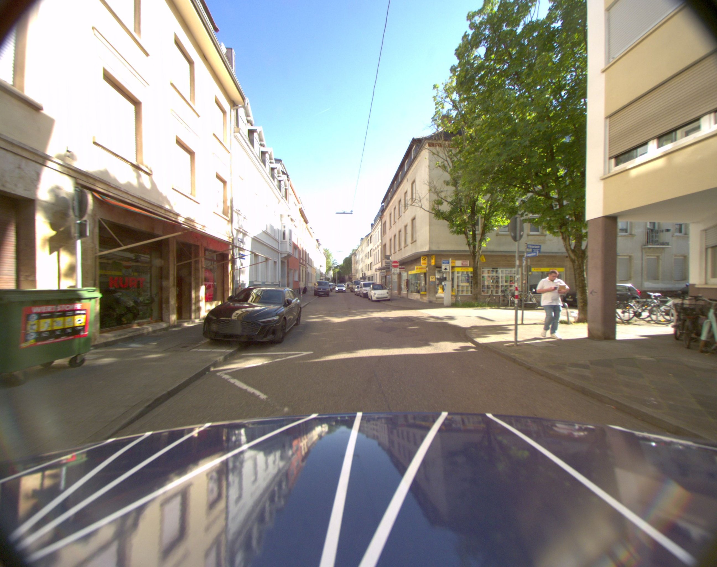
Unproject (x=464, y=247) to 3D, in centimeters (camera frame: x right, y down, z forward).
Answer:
(766, -285, 1856)

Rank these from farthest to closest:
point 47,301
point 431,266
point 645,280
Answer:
1. point 645,280
2. point 431,266
3. point 47,301

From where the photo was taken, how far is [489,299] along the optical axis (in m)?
16.1

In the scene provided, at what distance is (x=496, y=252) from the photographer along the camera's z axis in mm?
17797

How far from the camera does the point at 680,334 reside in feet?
19.2

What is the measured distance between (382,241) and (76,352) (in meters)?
36.7

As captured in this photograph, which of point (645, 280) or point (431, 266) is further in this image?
point (645, 280)

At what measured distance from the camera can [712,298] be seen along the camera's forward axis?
19.4 feet

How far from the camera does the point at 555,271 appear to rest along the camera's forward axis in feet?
62.8

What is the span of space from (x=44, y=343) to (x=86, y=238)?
2.29 metres

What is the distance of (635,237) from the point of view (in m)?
19.6

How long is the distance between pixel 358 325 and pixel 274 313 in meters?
3.98

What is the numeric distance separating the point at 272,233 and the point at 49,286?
626 inches

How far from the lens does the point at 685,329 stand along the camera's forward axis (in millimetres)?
5555

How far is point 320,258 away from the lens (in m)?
71.5

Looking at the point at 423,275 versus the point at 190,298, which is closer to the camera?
the point at 190,298

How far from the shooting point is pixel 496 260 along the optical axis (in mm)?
18727

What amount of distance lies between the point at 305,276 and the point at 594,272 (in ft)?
116

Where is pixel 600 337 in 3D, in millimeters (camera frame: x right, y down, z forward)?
(5969, 1270, 6238)

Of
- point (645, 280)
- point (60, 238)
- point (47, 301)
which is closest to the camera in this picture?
point (47, 301)

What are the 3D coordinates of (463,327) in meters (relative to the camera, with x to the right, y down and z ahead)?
(4.03, 1.61, 9.78)

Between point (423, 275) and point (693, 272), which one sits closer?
point (693, 272)

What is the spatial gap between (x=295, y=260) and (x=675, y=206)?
28.1 m
